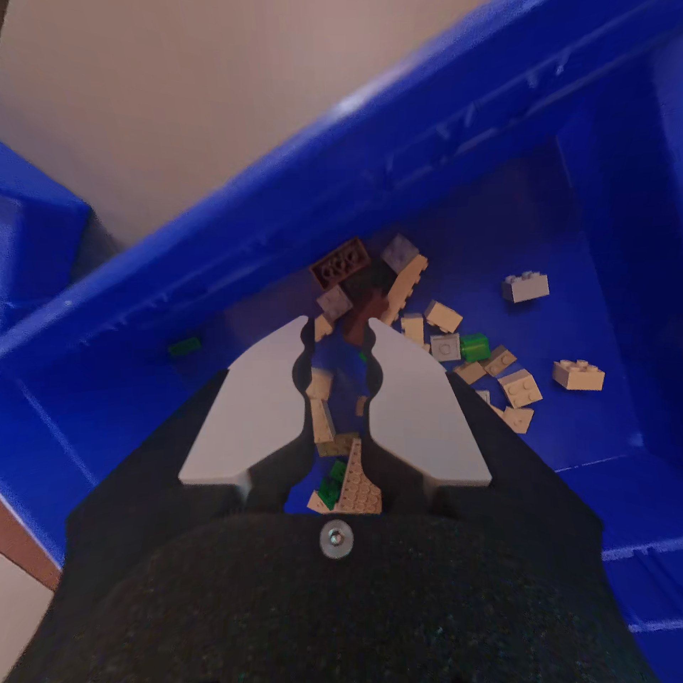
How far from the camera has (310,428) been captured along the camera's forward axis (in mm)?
75

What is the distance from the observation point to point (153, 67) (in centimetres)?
15.7

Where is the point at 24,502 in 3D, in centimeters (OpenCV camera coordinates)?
(-13.5, 6.9, 12.2)

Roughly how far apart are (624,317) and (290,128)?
19.9cm

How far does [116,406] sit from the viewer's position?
168 mm

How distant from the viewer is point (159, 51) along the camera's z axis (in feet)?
0.51

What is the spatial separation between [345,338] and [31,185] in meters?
0.19

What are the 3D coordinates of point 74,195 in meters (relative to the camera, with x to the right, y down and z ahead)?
(-0.169, -0.093, 0.182)

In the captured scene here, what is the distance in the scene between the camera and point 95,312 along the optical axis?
0.324ft

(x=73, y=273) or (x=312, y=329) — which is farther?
(x=73, y=273)

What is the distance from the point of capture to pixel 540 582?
0.147ft

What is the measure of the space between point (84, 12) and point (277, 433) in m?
0.25

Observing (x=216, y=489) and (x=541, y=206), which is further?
(x=541, y=206)

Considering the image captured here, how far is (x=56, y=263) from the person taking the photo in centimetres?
17.9

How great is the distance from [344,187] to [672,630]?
0.21 m

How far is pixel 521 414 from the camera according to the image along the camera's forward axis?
0.17 m

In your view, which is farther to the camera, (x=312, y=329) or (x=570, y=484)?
(x=570, y=484)

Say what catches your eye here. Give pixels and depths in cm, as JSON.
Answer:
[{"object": "green brick", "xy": [475, 347], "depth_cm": 16.0}, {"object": "brown brick", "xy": [339, 262], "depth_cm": 16.2}, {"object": "blue bin", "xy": [259, 206], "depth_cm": 7.8}]
